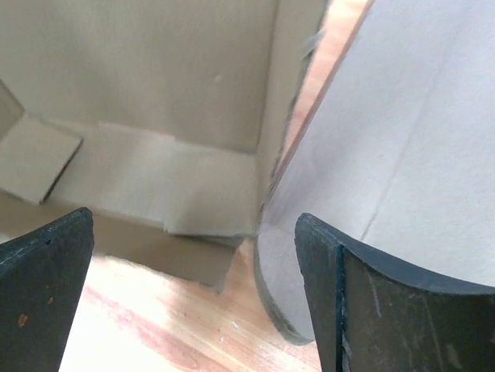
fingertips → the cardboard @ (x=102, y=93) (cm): 12.0
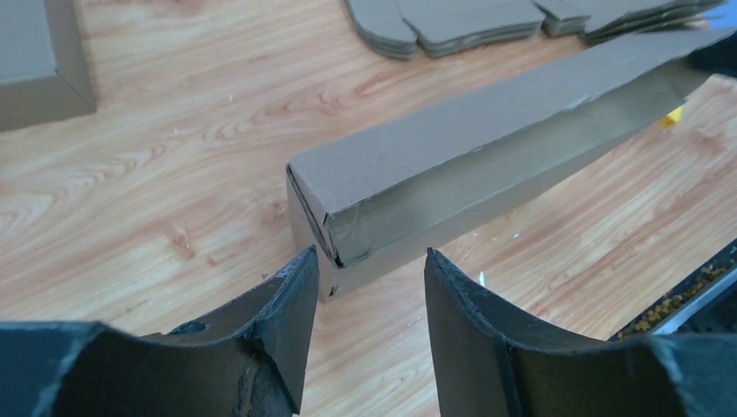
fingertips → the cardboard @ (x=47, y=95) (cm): 35.1
